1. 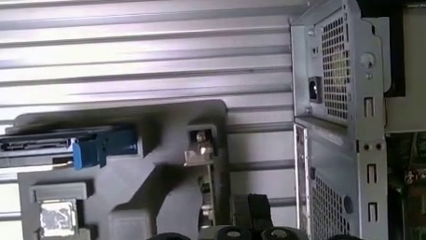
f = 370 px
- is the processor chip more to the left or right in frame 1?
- Left
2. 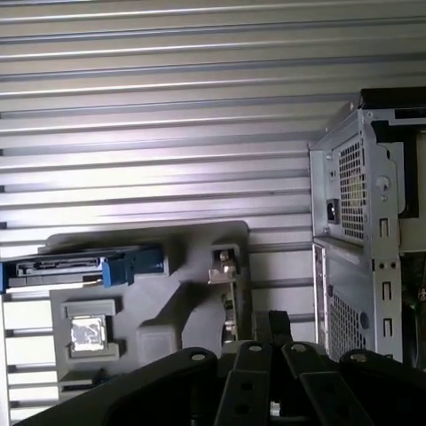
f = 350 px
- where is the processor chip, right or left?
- Left
